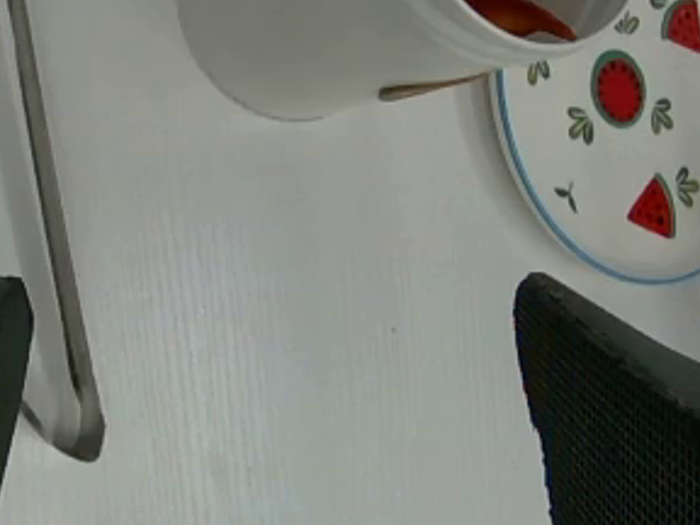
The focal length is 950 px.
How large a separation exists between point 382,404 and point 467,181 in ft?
0.38

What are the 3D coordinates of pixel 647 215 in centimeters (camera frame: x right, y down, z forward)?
(15.7, -2.6, 52.2)

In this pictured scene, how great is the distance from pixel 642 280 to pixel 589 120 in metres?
0.09

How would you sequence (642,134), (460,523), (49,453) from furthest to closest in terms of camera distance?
(642,134)
(460,523)
(49,453)

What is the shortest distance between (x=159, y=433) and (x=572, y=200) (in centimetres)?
24.1

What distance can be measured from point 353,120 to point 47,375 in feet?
0.57

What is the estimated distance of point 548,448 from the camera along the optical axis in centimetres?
13.8

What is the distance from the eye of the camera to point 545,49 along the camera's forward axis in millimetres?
283

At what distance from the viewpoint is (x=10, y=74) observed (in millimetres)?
343

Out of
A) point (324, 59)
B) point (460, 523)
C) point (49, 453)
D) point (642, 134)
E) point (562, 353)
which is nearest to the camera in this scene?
point (562, 353)

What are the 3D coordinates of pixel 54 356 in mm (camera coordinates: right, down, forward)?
(-111, 35, 353)

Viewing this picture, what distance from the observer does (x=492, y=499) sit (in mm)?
468

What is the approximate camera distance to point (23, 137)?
0.35 metres

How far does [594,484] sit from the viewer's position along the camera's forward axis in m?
0.12

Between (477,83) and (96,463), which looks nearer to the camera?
(96,463)

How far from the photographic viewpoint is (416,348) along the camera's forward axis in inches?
17.52

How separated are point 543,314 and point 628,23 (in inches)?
16.51

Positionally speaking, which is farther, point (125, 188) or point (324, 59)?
point (125, 188)

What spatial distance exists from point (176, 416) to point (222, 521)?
4.8 cm

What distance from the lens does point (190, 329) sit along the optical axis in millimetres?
384

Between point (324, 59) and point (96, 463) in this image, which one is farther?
point (96, 463)

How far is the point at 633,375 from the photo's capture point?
106mm

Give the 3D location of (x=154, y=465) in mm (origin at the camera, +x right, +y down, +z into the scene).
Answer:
(-77, 79, 375)
